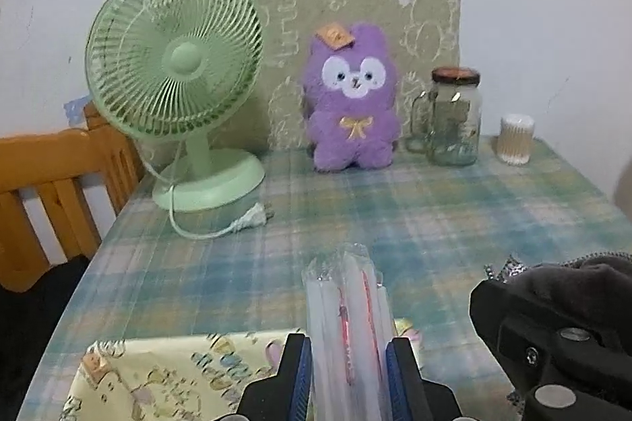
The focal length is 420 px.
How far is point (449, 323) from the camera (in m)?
0.349
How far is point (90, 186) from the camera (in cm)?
65.6
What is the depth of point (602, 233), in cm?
44.3
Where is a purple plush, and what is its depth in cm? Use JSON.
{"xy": [351, 86], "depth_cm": 54.8}
